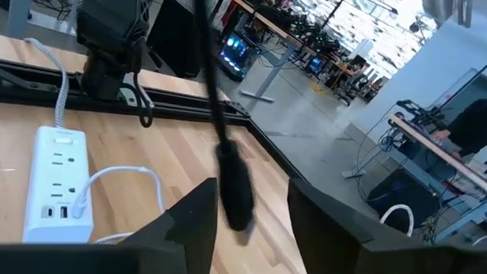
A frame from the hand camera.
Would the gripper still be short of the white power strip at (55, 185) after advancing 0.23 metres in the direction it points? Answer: No
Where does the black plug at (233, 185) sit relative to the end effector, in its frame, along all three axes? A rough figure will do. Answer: Looks like 0.01 metres left, 0.00 metres up and 0.01 metres back.
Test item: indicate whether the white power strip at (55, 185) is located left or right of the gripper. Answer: Left, judging by the image.
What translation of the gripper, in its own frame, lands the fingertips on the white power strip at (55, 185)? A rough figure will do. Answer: In the gripper frame, the offset from the fingertips to the white power strip at (55, 185) is 0.17 metres left, 0.06 metres down and 0.12 metres forward.
